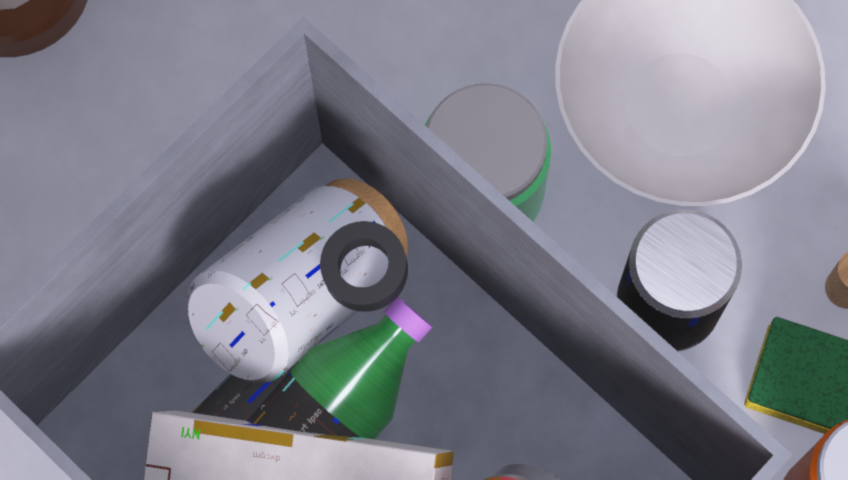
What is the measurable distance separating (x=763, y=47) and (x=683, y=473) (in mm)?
313

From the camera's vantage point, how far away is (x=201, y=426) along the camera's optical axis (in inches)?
50.84

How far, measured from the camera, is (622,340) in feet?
4.176

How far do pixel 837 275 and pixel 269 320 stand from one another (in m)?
0.402

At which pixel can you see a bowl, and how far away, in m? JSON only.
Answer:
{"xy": [690, 93], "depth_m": 1.501}

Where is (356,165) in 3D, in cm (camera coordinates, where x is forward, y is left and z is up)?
(146.4, 4.8, 5.3)

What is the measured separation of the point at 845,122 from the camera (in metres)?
1.498

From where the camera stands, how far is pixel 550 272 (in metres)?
1.278

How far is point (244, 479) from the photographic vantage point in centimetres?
128.1

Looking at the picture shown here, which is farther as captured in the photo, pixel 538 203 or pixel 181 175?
pixel 538 203

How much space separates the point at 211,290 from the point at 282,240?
0.187ft

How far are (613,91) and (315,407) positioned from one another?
360 mm

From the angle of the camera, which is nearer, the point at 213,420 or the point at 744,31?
the point at 213,420

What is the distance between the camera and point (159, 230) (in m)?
1.340

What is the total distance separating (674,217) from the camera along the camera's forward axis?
4.478 feet

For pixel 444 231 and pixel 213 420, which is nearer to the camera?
pixel 213 420

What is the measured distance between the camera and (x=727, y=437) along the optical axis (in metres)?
1.261

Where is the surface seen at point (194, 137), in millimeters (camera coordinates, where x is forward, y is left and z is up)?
(1266, 140, 63)
